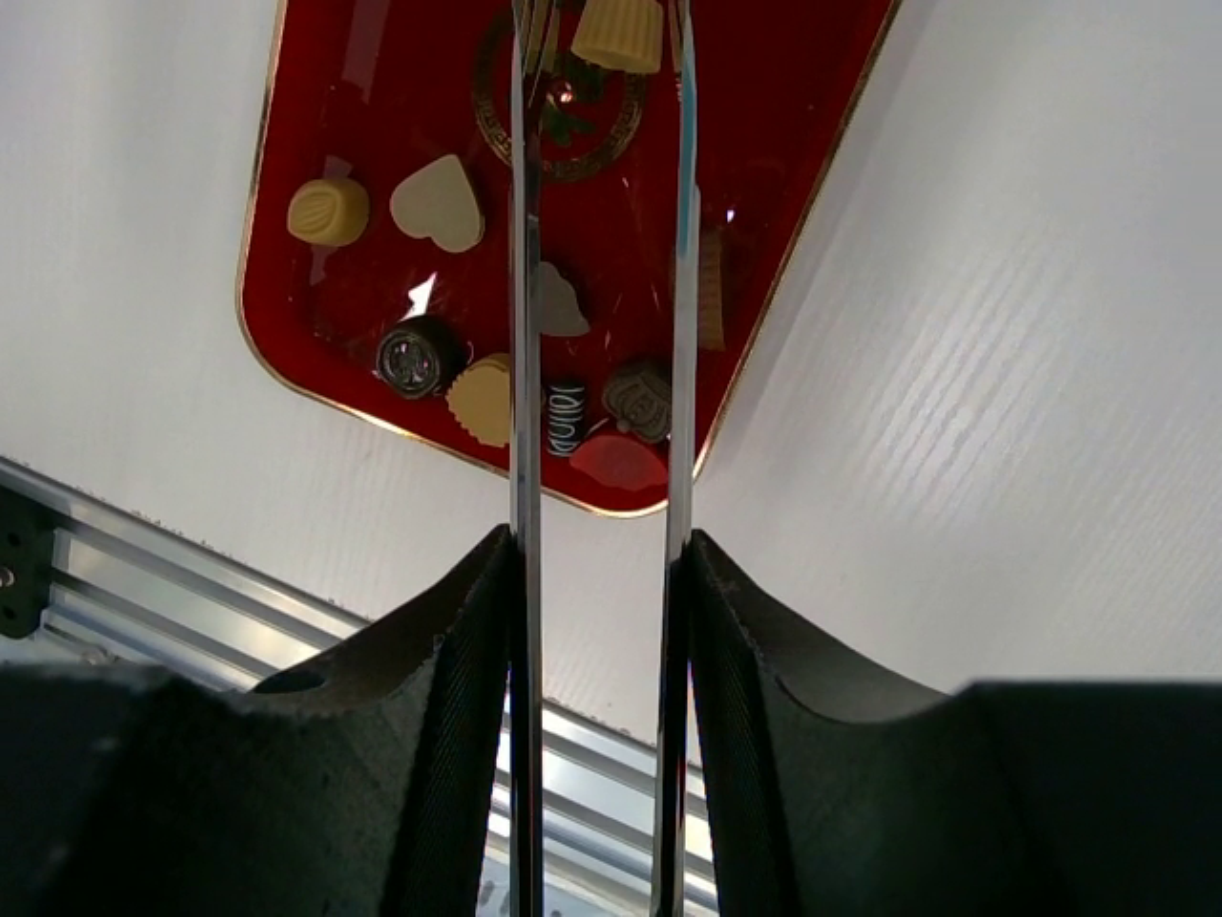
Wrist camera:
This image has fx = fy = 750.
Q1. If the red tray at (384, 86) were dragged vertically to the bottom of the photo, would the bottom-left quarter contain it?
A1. yes

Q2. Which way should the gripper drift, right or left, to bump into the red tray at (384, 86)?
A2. left

